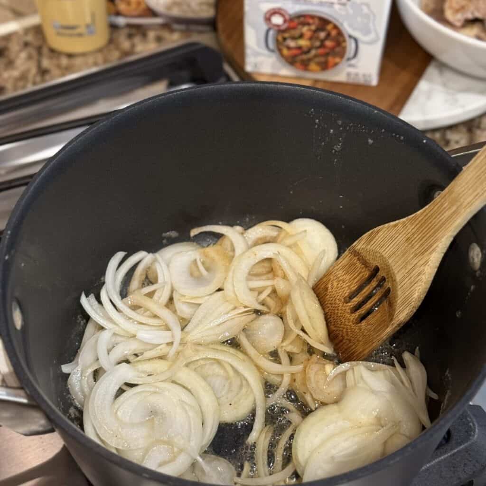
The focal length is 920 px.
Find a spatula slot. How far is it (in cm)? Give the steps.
Location: (376, 304)
Opposite edges: (359, 322), (390, 288)
Size in the image = √((390 − 359)² + (322 − 288)²) = 46 px
True size ≈ 3.0 cm
Distance = focal length × true size / size in the image = 920 × 3.0 / 46 = 60.0 cm
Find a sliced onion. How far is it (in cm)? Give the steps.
Location: (244, 370)
Opposite edges: (214, 344), (264, 424)
Size in the image = √((264 − 214)² + (424 − 344)²) = 94 px
True size ≈ 6.4 cm
Distance = focal length × true size / size in the image = 920 × 6.4 / 94 = 62.6 cm
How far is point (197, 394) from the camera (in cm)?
61.2
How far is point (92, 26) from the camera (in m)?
0.817
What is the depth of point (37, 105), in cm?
76.4
